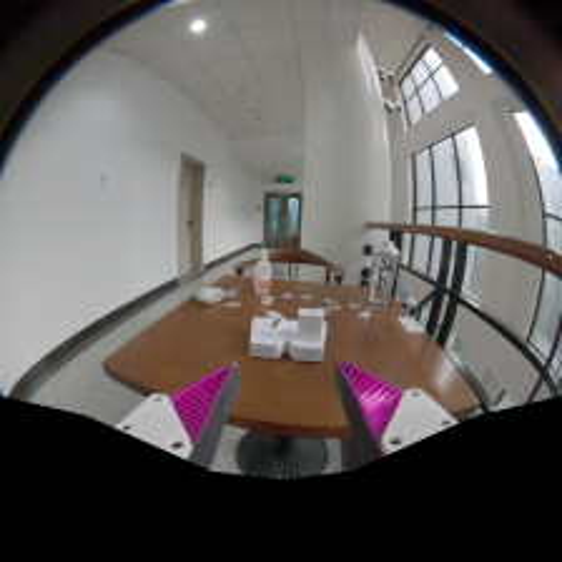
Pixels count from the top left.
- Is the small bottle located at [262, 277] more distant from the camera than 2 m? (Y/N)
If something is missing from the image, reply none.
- N
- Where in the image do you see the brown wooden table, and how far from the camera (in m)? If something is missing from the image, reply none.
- [201, 357], 0.37 m
